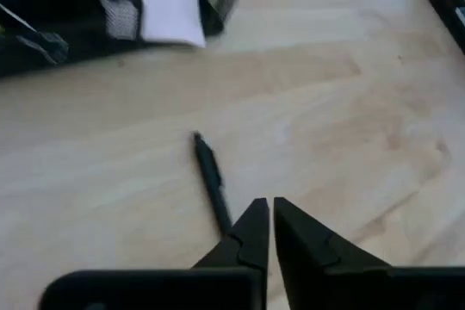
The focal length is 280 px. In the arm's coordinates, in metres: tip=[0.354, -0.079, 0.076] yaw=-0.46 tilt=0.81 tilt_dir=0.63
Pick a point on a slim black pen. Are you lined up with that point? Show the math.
Slim black pen: pixel (212, 182)
Going straight down, the gripper lands at: (199, 227)
Gap right in the image ≈ 0.006 m
Gap up in the image ≈ 0.030 m
Image right, in the arm's axes = (cos(yaw), sin(yaw)) = (cos(-0.46), sin(-0.46)) = (0.896, -0.444)
Image up, in the arm's axes = (-sin(yaw), cos(yaw)) = (0.444, 0.896)
Move = gap right × image right + gap up × image up = 0.006 × (0.896, -0.444) + 0.030 × (0.444, 0.896) = (0.019, 0.024) m
New position = tip + move = (0.354, -0.079) + (0.019, 0.024) = (0.373, -0.055) m
Distance to move = √(0.019² + 0.024²) = 0.031 m
Lined up (within 0.02 m)? 0.031 ≥ 0.02, so no
